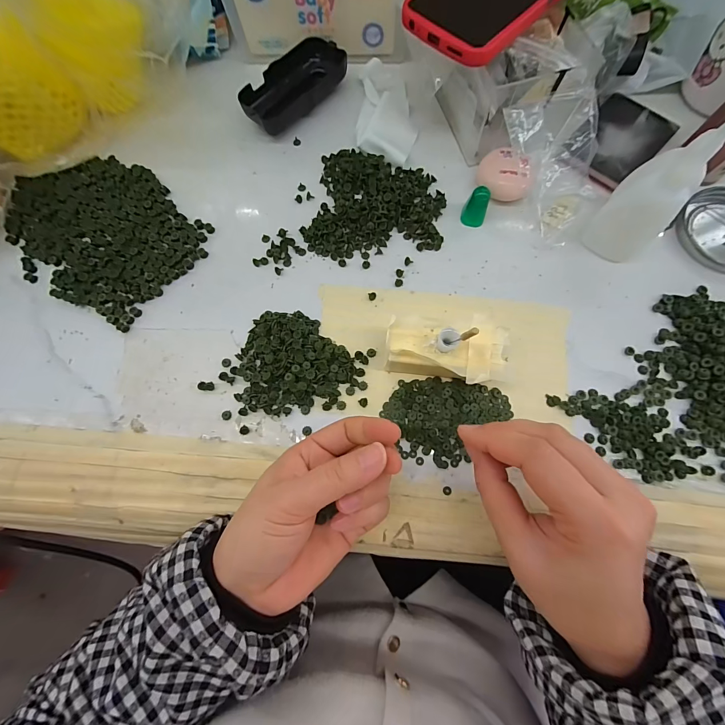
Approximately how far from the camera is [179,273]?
287mm

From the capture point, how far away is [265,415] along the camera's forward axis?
25.6 centimetres

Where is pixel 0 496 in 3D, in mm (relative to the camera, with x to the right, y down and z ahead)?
(-266, 99, 244)

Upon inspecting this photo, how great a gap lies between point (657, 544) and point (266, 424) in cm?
28.3

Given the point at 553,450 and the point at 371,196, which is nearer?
the point at 553,450

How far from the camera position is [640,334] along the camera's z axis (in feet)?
0.862

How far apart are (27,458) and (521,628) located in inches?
13.89

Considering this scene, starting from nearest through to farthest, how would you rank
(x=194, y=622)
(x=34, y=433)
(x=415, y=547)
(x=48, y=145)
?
(x=194, y=622)
(x=415, y=547)
(x=34, y=433)
(x=48, y=145)

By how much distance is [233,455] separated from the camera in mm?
245

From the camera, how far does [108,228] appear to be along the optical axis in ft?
0.973

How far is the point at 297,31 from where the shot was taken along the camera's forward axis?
12.83 inches

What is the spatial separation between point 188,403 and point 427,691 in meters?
0.263

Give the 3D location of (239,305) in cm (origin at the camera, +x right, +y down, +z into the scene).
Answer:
(-10.4, -4.9, 28.0)

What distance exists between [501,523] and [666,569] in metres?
0.101

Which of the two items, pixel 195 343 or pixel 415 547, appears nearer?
pixel 415 547

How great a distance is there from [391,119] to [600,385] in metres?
0.300

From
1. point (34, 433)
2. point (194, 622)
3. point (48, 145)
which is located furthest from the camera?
point (48, 145)

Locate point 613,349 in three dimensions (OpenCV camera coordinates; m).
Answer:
(0.198, -0.010, 0.261)

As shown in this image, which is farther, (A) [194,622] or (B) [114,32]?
(B) [114,32]

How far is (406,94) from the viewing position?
33.1cm

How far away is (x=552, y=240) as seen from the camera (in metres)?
0.279

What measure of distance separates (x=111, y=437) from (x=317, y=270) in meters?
0.207

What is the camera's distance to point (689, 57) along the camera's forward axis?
0.304 meters
